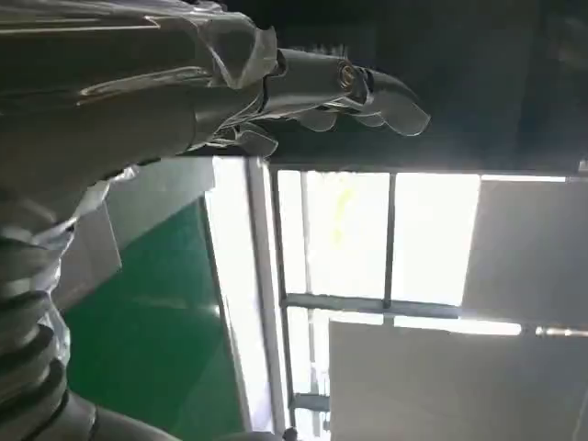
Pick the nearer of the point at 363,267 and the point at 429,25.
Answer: the point at 429,25
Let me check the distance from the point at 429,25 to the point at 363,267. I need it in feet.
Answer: 7.3 feet
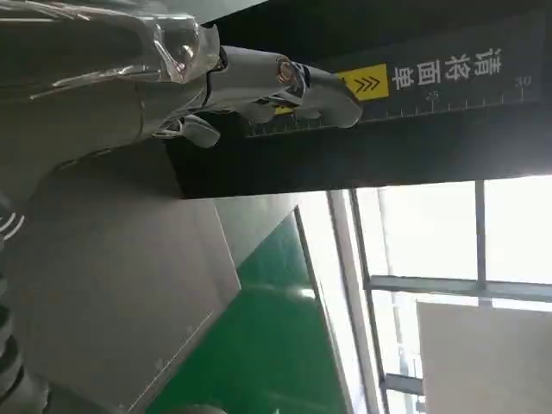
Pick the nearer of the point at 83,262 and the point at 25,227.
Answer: the point at 25,227
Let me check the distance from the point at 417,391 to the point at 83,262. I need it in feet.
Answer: 9.5 feet
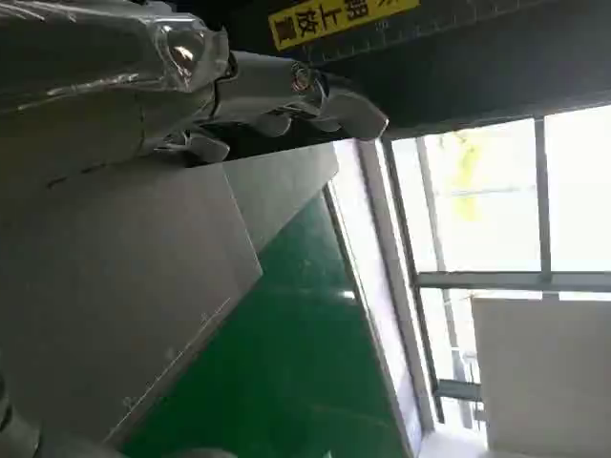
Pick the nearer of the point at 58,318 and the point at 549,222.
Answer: the point at 58,318
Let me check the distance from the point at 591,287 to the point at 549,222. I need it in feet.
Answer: 1.2 feet
